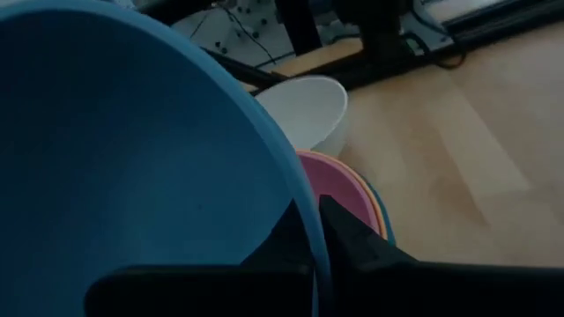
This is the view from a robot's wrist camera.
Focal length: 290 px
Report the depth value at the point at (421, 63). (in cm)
40.2 cm.
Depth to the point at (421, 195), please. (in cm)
27.1 cm.
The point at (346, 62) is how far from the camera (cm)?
45.9 cm.
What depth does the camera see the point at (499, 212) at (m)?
0.232 m.
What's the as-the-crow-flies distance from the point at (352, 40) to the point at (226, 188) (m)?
0.498 m.
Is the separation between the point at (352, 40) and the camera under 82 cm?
Yes.
